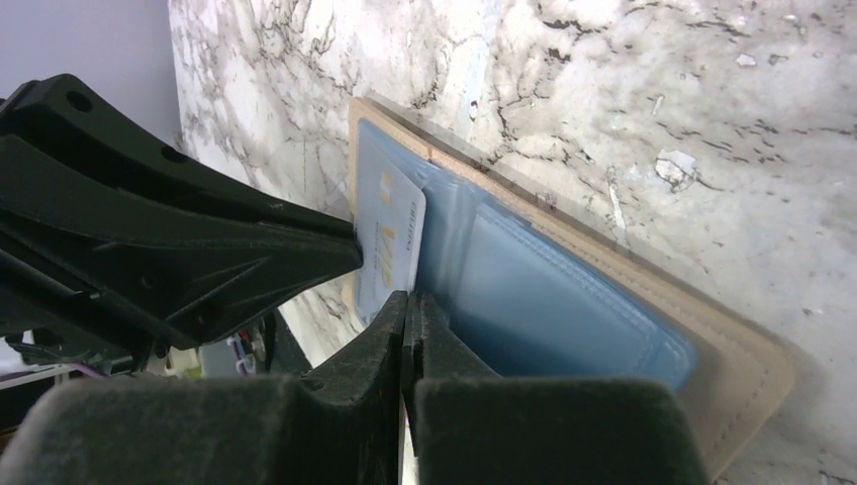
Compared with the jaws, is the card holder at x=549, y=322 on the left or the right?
right
